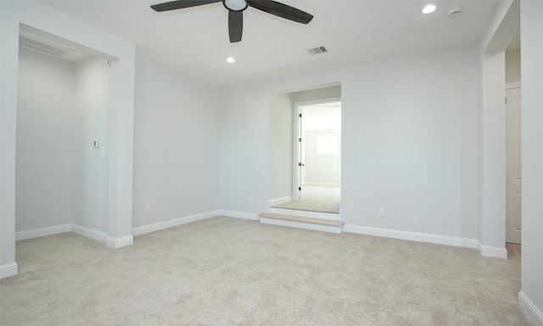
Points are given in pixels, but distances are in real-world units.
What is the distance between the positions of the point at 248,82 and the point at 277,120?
0.98 meters

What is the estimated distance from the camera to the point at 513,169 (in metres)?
3.70

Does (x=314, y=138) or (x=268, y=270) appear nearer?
(x=268, y=270)

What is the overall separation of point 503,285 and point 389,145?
7.14 ft

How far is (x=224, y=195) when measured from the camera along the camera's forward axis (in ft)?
18.6

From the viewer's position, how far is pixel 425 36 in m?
3.32

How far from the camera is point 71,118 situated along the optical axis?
436 centimetres

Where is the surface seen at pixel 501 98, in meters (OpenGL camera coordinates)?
(2.75, 0.77, -3.09)

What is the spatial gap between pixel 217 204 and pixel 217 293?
3522mm

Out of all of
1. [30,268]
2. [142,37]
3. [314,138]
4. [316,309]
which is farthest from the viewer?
[314,138]

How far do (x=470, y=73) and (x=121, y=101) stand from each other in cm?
473

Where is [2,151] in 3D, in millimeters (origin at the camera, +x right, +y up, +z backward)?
(-2540, 108, -2449)

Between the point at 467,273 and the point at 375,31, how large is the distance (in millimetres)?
2922

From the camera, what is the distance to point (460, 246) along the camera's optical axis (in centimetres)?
353

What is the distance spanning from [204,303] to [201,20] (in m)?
2.95

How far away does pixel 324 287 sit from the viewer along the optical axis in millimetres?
2355

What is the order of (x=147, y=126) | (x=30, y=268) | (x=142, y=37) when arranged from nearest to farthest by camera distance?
(x=30, y=268) → (x=142, y=37) → (x=147, y=126)

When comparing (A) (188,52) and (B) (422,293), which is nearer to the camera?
(B) (422,293)

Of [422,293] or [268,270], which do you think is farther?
[268,270]

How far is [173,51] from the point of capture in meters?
3.85

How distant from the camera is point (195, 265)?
113 inches

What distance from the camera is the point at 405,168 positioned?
3912 millimetres

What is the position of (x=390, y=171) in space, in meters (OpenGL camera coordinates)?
(1.85, -0.13, -4.02)
